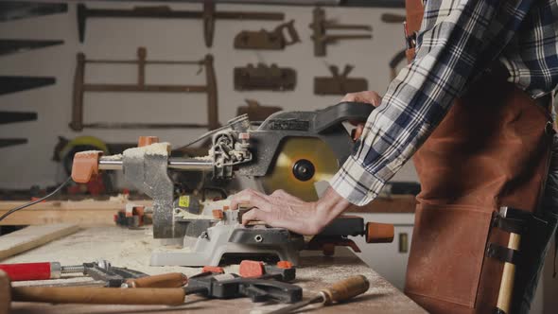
The estimated width of the shirt cuff is 0.09 m.
Taking depth into account, the wooden handle tool seen at 98,294 and the black tool on bench seen at 242,287 are 0.25 m apart.
From where the picture was taken, the black tool on bench seen at 242,287 is about 1.47 m away.
The wooden handle tool seen at 98,294 has a depth from the camera of 1.35 m.
